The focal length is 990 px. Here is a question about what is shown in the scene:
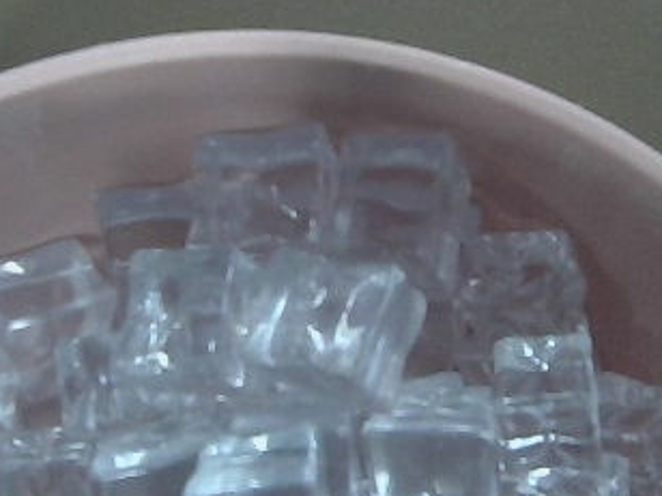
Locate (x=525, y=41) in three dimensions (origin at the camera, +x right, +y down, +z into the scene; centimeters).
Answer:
(4.6, -4.9, 23.0)

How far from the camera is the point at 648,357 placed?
0.19 m

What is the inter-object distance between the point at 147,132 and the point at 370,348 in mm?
53

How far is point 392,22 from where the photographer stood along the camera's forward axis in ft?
0.76

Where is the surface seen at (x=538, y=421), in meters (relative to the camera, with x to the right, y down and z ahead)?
(0.037, 0.031, 0.180)

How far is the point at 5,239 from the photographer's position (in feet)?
0.62

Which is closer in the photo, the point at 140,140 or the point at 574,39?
the point at 140,140

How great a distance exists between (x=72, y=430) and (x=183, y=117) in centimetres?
6.5

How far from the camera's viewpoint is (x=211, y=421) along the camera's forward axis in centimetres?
17.6

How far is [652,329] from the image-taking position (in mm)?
185

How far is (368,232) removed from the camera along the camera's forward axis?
0.17 meters

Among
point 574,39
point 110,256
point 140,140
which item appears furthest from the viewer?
point 574,39

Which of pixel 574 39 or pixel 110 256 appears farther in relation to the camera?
pixel 574 39

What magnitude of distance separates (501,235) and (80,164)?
7.6 centimetres

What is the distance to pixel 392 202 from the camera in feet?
0.57

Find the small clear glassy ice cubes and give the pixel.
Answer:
[295, 464]

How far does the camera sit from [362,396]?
17.5 cm

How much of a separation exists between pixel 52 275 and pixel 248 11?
7.9cm
